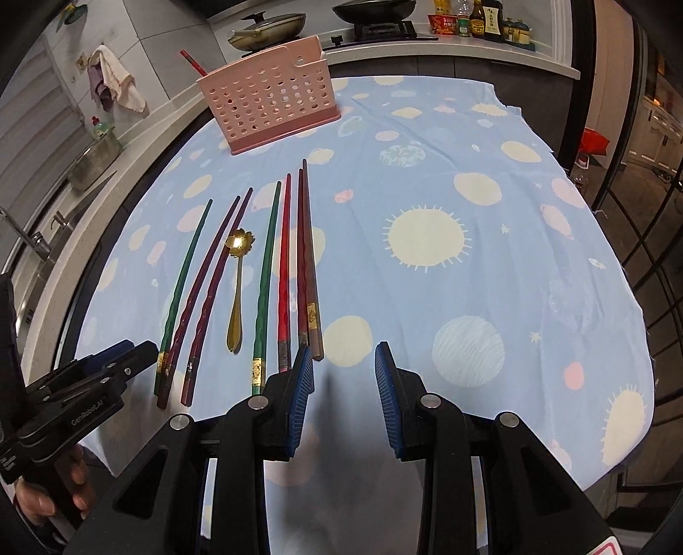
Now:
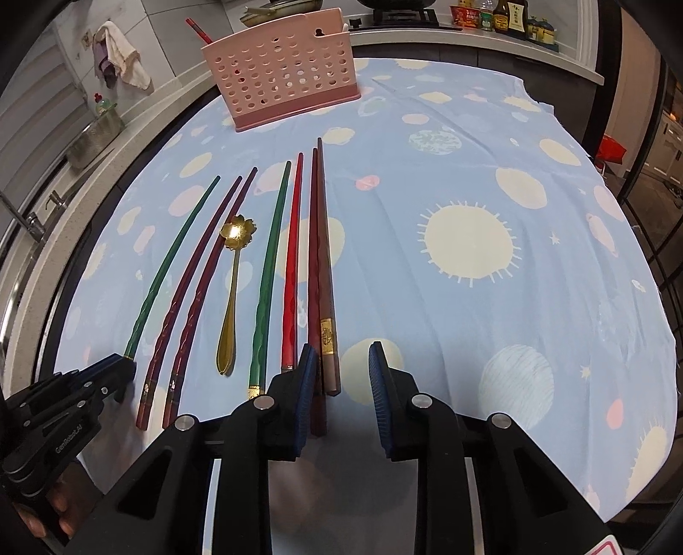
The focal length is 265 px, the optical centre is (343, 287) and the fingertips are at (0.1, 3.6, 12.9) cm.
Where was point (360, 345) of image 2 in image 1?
[338, 322]
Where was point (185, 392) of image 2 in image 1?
[200, 371]
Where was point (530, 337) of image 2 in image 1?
[478, 310]
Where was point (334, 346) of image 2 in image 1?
[318, 322]
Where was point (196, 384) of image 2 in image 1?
[210, 363]
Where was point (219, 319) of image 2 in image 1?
[228, 311]
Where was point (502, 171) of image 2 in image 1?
[460, 176]
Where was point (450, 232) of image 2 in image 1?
[410, 231]
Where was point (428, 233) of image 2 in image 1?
[392, 234]
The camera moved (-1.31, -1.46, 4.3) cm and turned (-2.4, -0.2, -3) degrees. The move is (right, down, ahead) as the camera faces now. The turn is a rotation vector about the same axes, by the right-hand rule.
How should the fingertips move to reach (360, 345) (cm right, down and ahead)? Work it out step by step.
Match in image 1: (338, 322)
Lens distortion: small
Without the rotation = (338, 322) rotated by (2.4, 0.2, 3) degrees = (337, 310)
Disparity in y = 310 - 345 = -35 px
Pixels from centre = 310 - 287 = 23 px
Depth = (focal length * move down - pixels from centre * move ahead) / disparity = (265 * (-1.46) - 23 * 4.3) / (-35) = (-386.9 - 98.9) / (-35) = -485.8 / (-35) = 13.9 cm
Right of the camera = (x - centre x) * depth / focal length = (360 - 343) * 13.9 / 265 = 0.9 cm
Down from the camera = (y - centre y) * depth / focal length = (345 - 287) * 13.9 / 265 = 3.0 cm
From the fingertips = (right, down, depth) - fingertips = (0.9, 3.0, 13.9) - (0.1, 3.6, 12.9) = (0.8, -0.6, 1.0) cm
If I closed now, would that point be between the fingertips? maybe
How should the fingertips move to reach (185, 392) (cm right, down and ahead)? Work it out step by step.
Match in image 1: (200, 371)
Lens distortion: too large to triangulate
Estimated depth ~ 13.6 cm
Right of the camera ~ -10.0 cm
Down from the camera ~ 6.7 cm
From the fingertips = (right, down, depth) - fingertips = (-10.0, 6.7, 13.6) - (0.1, 3.6, 12.9) = (-10.1, 3.1, 0.7) cm
If I closed now, would that point be between the fingertips? no
